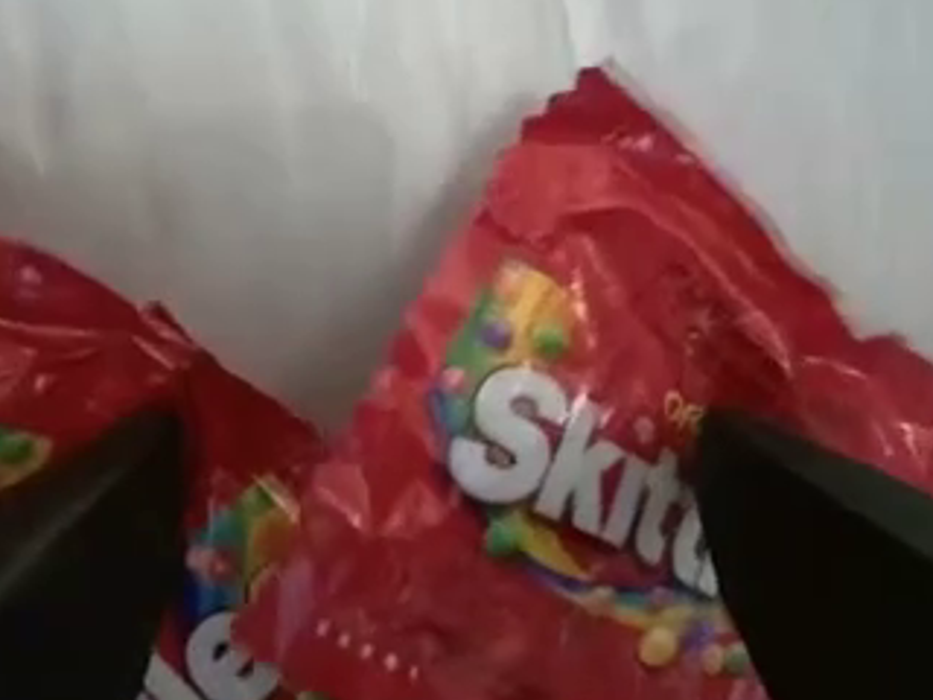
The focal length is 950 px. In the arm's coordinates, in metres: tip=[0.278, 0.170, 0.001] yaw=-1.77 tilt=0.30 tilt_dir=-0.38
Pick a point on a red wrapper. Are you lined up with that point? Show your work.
Red wrapper: pixel (502, 564)
Spot straight below the gripper: (457, 449)
Gap right in the image: about 0.004 m
Gap up in the image: about -0.009 m
Image right, in the arm's axes = (cos(yaw), sin(yaw)) = (cos(-1.77), sin(-1.77)) = (-0.198, -0.980)
Image up, in the arm's axes = (-sin(yaw), cos(yaw)) = (0.980, -0.198)
Move = gap right * image right + gap up * image up = 0.004 * (-0.198, -0.980) + (-0.009) * (0.980, -0.198) = (-0.010, -0.002) m
Target = tip + move = (0.278, 0.170) + (-0.010, -0.002) = (0.268, 0.168) m
Distance to move = sqrt((-0.010)^2 + (-0.002)^2) = 0.010 m
Lined up (within 0.02 m)? 0.010 < 0.02, so yes
